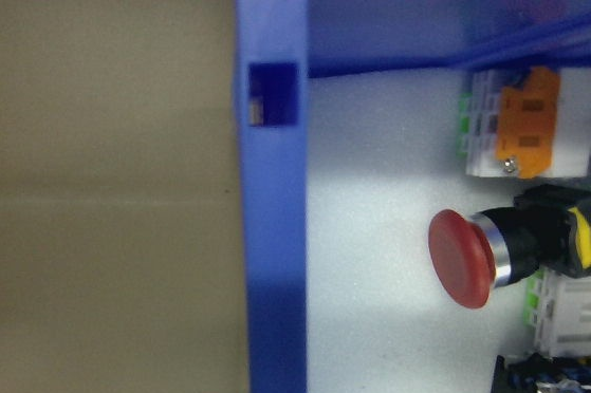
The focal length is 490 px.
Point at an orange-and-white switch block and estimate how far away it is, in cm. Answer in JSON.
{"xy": [522, 131], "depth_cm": 17.1}
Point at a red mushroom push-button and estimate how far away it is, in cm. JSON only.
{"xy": [464, 259], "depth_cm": 17.7}
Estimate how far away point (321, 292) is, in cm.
21.1
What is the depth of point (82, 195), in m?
0.24
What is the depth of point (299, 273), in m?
0.08
